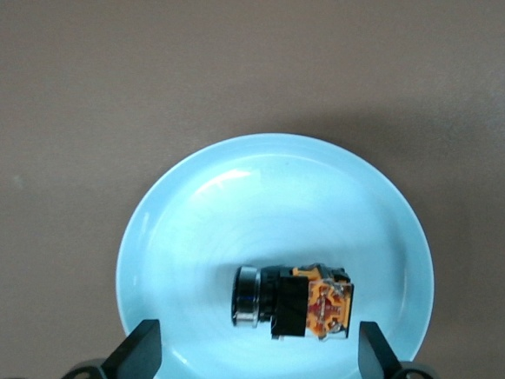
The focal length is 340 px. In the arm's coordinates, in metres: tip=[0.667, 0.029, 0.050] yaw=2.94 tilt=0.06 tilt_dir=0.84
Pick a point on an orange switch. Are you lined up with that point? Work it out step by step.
Orange switch: at (295, 301)
Going straight down, the gripper lands at: (263, 319)
Offset right in the image ≈ 0.018 m
Offset up in the image ≈ 0.010 m
Image right, in the arm's axes = (cos(yaw), sin(yaw)) = (cos(2.94), sin(2.94)) = (-0.980, 0.200)
Image up, in the arm's axes = (-sin(yaw), cos(yaw)) = (-0.200, -0.980)
Move = offset right × image right + offset up × image up = 0.018 × (-0.980, 0.200) + 0.010 × (-0.200, -0.980) = (-0.020, -0.006) m
Goal = tip + move = (0.667, 0.029) + (-0.020, -0.006) = (0.647, 0.023) m
Distance to move = √((-0.020)² + (-0.006)²) = 0.021 m
Lined up (within 0.02 m)? 0.021 ≥ 0.02, so no
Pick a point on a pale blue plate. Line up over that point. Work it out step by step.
Pale blue plate: at (260, 182)
Going straight down, the gripper lands at: (263, 319)
Offset right in the image ≈ -0.001 m
Offset up in the image ≈ 0.074 m
Image right, in the arm's axes = (cos(yaw), sin(yaw)) = (cos(2.94), sin(2.94)) = (-0.980, 0.200)
Image up, in the arm's axes = (-sin(yaw), cos(yaw)) = (-0.200, -0.980)
Move = offset right × image right + offset up × image up = -0.001 × (-0.980, 0.200) + 0.074 × (-0.200, -0.980) = (-0.014, -0.073) m
Goal = tip + move = (0.667, 0.029) + (-0.014, -0.073) = (0.653, -0.044) m
Distance to move = √((-0.014)² + (-0.073)²) = 0.074 m
Lined up before moving (within 0.02 m)? 0.074 ≥ 0.02, so no
